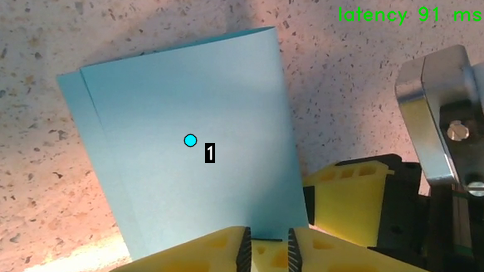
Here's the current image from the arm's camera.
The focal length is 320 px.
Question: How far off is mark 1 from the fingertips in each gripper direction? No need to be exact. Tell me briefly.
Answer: It's 1 inch to the left, 0 inches up and 2 inches forward.

